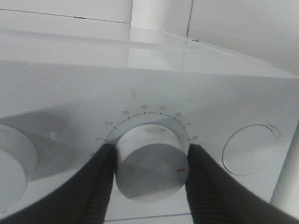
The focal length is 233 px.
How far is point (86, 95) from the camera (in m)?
0.107
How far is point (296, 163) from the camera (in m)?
0.162
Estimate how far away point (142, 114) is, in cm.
11.5
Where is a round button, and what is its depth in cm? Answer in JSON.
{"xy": [249, 143], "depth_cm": 13.3}
